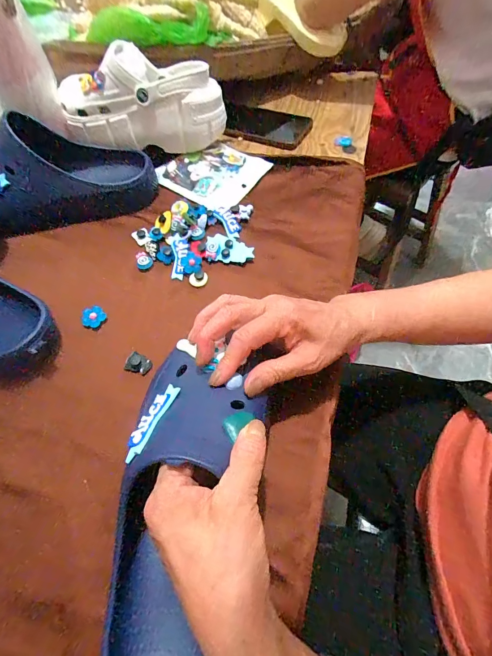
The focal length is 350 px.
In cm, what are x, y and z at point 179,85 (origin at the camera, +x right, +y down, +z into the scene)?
(-8.5, -30.7, 43.7)

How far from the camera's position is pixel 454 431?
36.1 cm

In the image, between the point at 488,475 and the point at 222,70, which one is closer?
the point at 488,475

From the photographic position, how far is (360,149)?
0.500 metres

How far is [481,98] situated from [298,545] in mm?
736

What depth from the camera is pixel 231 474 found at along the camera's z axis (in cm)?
20.4

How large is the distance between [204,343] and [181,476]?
9.8 centimetres

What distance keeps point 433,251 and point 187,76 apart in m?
1.005

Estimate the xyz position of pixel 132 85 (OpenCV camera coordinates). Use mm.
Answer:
(-146, -311, 444)

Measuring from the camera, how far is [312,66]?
1.933 feet

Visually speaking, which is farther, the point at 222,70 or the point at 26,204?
the point at 222,70

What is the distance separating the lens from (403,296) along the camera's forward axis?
1.098 feet

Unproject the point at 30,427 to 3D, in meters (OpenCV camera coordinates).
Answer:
(-0.205, 0.095, 0.329)

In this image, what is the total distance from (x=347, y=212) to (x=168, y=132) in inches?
10.48

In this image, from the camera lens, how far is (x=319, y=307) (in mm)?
285

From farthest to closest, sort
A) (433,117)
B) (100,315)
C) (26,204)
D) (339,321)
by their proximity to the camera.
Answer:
(433,117)
(26,204)
(100,315)
(339,321)

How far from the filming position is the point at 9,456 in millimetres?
314

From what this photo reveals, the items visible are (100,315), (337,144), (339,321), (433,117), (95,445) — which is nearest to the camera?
(339,321)

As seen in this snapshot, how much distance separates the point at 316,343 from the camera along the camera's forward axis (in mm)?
275

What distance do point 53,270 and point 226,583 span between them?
0.422 m

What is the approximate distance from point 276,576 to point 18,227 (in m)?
0.479

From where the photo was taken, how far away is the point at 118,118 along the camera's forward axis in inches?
18.59

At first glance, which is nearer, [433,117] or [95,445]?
[95,445]
